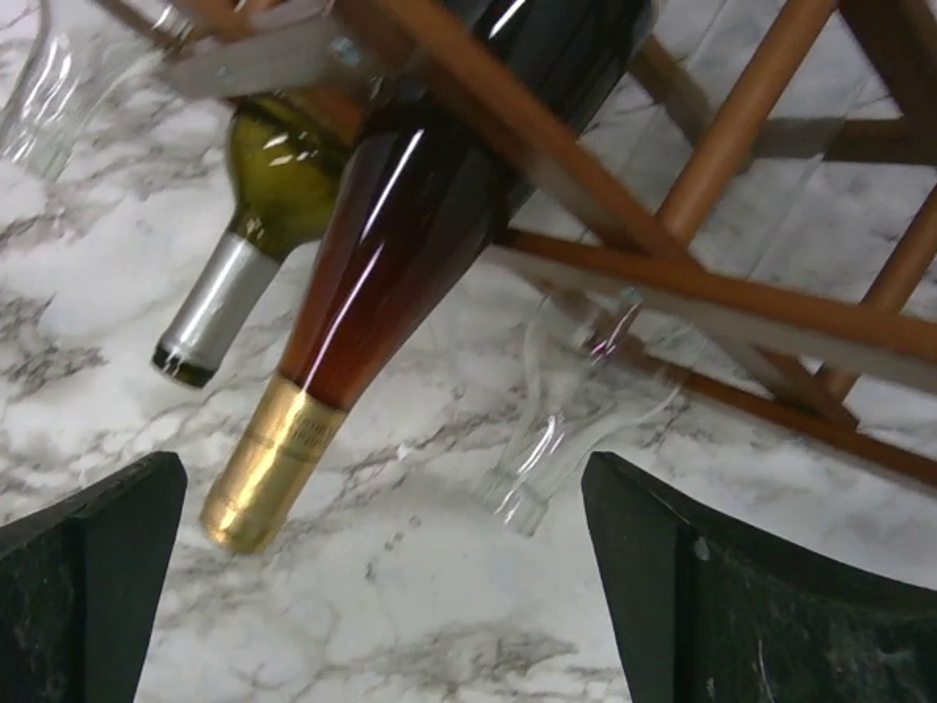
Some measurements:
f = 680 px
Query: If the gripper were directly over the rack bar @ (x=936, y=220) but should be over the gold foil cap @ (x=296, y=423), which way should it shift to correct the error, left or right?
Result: left
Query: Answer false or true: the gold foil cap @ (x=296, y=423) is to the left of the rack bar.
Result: true
